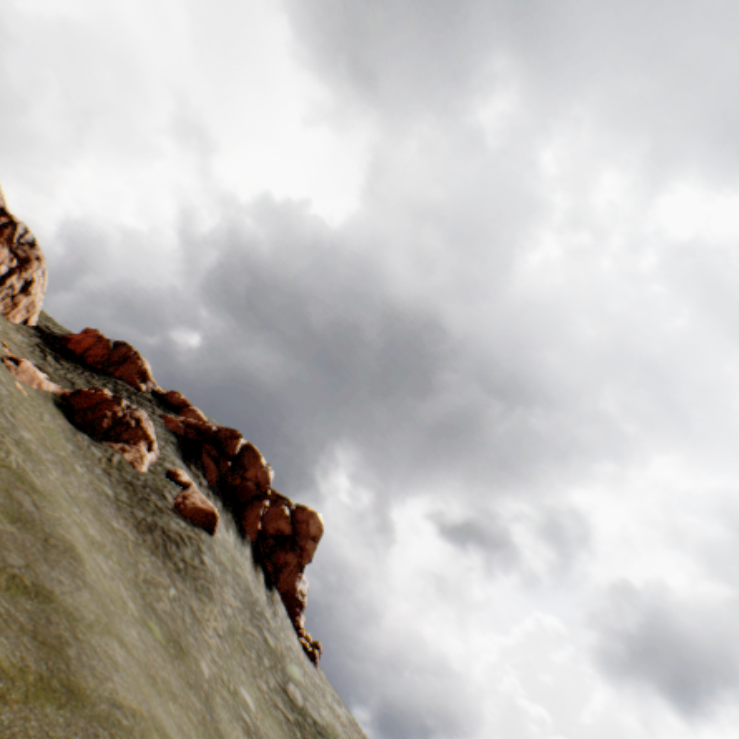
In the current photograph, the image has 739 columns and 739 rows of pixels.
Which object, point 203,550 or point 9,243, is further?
point 9,243

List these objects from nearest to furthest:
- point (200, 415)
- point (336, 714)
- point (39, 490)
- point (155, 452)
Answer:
point (39, 490), point (155, 452), point (336, 714), point (200, 415)

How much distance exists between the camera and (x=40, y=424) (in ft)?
87.2

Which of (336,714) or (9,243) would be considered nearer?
(9,243)

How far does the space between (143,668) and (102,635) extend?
254cm

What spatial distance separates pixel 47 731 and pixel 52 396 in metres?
26.0

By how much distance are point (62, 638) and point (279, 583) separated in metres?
39.6

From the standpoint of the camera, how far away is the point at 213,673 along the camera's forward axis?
878 inches

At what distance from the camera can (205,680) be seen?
20878mm

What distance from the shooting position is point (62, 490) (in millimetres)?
21536

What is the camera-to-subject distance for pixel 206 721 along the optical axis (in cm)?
1848

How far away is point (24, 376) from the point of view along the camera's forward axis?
3004 cm

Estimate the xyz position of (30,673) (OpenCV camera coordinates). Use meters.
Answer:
(-6.03, 5.34, 10.78)

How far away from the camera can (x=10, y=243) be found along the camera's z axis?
37.9 metres

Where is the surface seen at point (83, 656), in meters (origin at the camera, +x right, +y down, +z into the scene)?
(-6.02, 5.98, 12.65)

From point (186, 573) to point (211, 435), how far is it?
16777 mm

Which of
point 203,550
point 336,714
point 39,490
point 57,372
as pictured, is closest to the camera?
point 39,490

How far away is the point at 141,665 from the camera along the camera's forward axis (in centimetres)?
1604

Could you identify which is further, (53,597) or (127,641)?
(127,641)

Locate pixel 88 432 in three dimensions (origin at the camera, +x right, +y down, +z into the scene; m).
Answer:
(-15.57, 3.24, 31.68)

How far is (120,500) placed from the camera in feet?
90.9

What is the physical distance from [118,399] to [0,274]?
12.7m

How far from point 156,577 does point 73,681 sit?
12.9 meters
